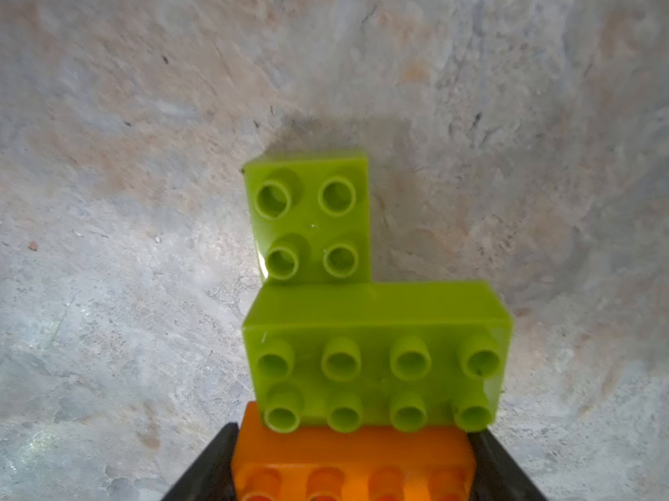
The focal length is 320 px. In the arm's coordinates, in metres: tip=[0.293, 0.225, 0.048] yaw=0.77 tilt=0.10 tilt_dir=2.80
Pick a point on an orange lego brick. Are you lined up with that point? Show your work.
Orange lego brick: pixel (351, 475)
Going straight down, the gripper lands at: (349, 435)
Offset right in the picture ≈ 0.001 m
Offset up in the picture ≈ 0.006 m, after correcting for the viewing angle (in raw pixels, the point is below the landing spot)
Picture right, in the arm's axes = (cos(yaw), sin(yaw)) = (cos(0.77), sin(0.77)) = (0.718, 0.696)
Picture up, in the arm's axes = (-sin(yaw), cos(yaw)) = (-0.696, 0.718)
Move = offset right * picture right + offset up * picture up = 0.001 * (0.718, 0.696) + 0.006 * (-0.696, 0.718) = (-0.003, 0.005) m
New position = tip + move = (0.293, 0.225) + (-0.003, 0.005) = (0.290, 0.230) m
Length of the move = sqrt((-0.003)^2 + 0.005^2) = 0.006 m
Lined up (within 0.02 m)? 0.006 < 0.02, so yes
